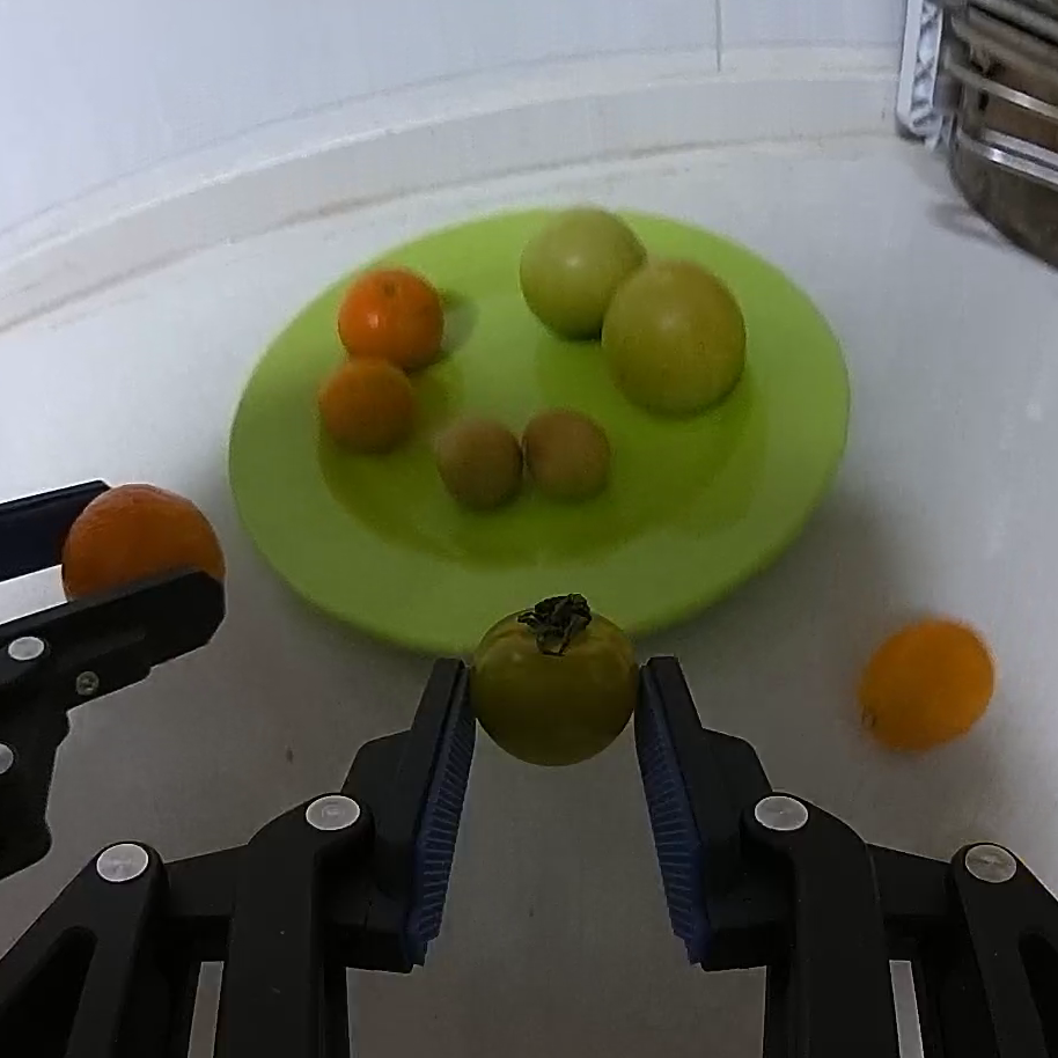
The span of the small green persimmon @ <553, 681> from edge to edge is 3 cm.
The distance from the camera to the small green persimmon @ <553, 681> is 10 cm.
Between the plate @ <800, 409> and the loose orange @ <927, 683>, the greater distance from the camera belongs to the plate.
